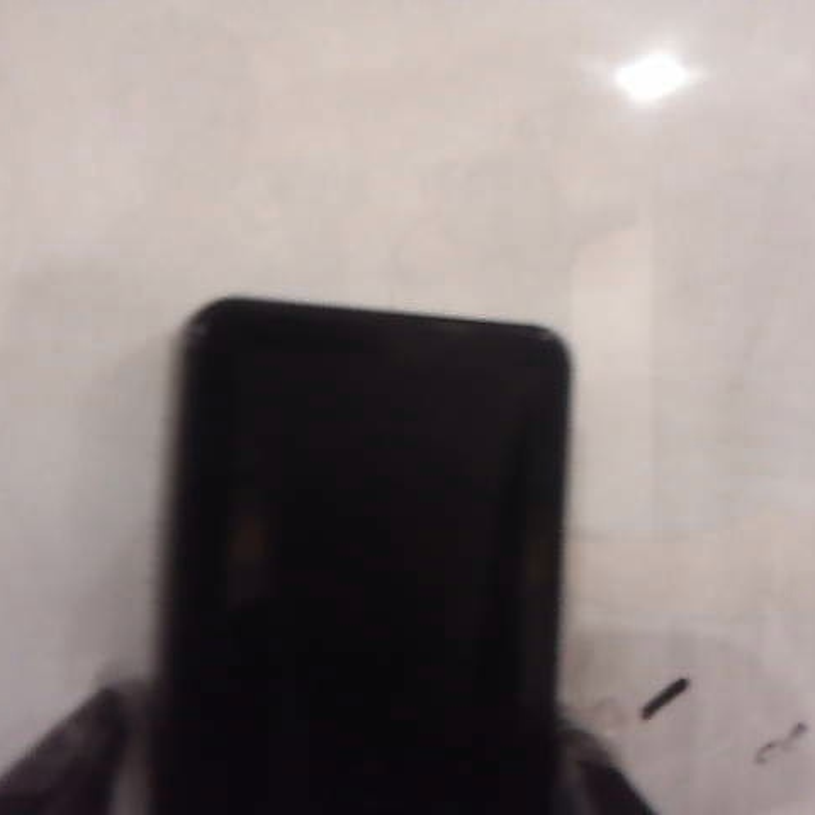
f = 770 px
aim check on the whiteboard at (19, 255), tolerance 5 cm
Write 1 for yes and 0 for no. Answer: 0
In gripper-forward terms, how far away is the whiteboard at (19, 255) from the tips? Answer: 0.029 m
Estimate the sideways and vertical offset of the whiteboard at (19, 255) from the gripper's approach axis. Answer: left by 0.039 m and up by 0.049 m
